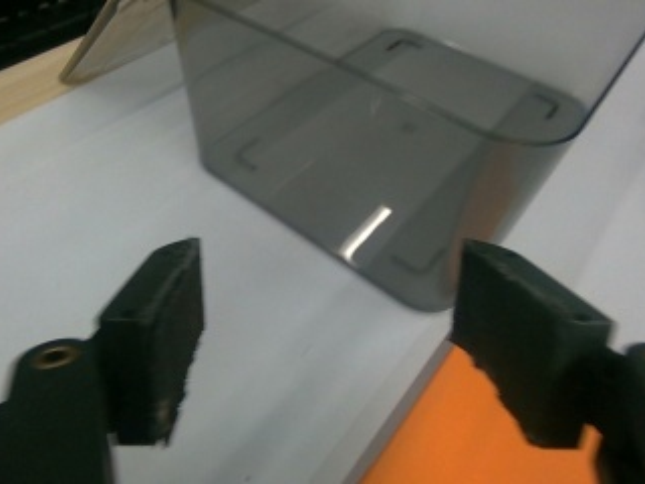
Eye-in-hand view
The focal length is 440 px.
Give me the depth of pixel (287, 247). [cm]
Close to 21.9 cm.
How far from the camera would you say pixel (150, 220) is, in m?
I'd say 0.221 m.
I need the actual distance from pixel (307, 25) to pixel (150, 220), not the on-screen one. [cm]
Best guess: 22.6 cm.
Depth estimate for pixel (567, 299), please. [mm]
About 76 mm.
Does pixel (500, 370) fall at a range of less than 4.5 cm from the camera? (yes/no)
no
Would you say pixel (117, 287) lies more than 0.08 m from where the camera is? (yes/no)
yes
